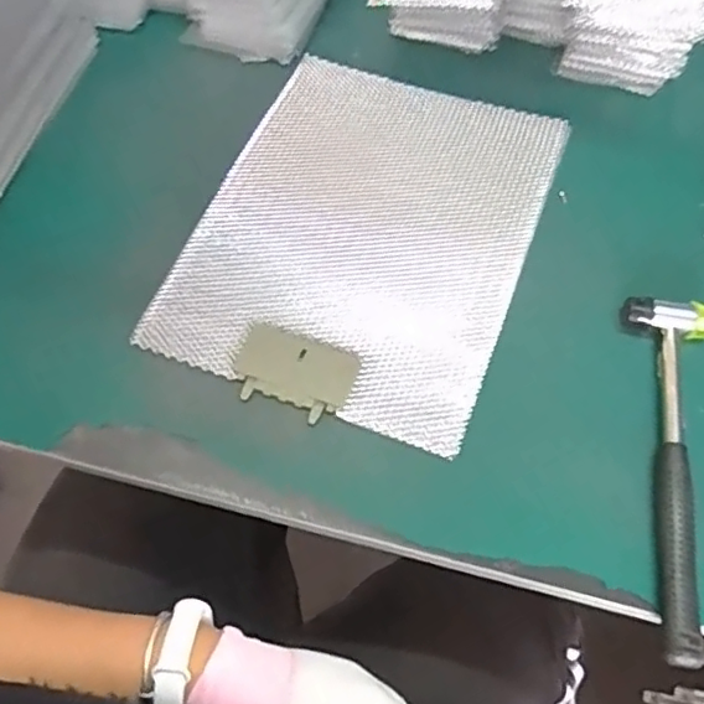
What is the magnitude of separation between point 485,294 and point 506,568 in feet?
0.660

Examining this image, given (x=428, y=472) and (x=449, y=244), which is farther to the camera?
(x=449, y=244)

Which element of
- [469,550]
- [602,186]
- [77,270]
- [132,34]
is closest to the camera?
[469,550]

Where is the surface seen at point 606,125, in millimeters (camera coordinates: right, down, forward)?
(224, -199, 616)

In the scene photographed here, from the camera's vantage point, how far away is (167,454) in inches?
19.08

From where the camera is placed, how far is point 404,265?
1.793ft

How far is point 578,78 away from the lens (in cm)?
63.5

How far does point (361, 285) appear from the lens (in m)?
0.540

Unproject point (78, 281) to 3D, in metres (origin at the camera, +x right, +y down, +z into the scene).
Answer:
(-0.363, -0.093, 0.931)

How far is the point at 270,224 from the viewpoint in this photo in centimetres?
56.0

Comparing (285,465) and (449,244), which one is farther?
(449,244)

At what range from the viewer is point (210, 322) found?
1.710 ft

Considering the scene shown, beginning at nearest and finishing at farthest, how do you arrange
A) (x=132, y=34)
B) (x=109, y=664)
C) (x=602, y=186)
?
(x=109, y=664) → (x=602, y=186) → (x=132, y=34)

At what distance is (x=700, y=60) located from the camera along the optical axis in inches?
25.25

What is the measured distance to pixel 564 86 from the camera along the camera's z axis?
2.100 ft

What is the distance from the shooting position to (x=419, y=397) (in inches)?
19.40

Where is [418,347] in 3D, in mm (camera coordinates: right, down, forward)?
(48, -3, 511)

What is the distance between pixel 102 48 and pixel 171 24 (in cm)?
7.6

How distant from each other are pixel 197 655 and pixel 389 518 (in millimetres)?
143

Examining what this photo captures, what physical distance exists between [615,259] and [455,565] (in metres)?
0.269

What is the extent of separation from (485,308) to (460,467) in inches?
5.04

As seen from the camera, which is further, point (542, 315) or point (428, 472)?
point (542, 315)

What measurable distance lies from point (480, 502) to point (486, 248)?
20.6 centimetres
